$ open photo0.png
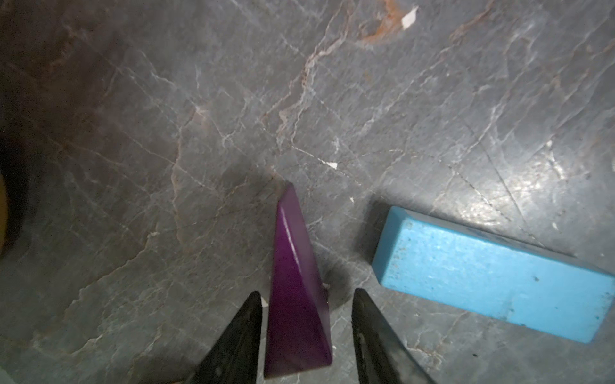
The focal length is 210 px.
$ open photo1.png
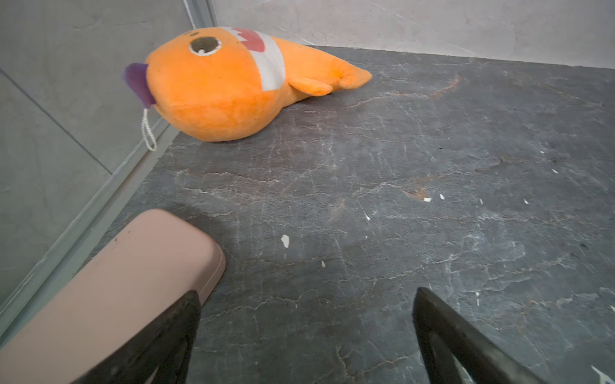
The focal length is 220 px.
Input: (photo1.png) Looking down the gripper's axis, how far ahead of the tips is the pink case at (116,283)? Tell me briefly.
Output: 2.6 cm forward.
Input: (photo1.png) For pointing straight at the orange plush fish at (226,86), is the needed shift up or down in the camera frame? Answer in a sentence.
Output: It's up.
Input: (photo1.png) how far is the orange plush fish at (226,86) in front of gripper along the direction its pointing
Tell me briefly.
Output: 12.1 cm along the approach axis.
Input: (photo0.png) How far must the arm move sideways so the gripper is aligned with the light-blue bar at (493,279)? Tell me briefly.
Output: Probably 7.0 cm to the right.
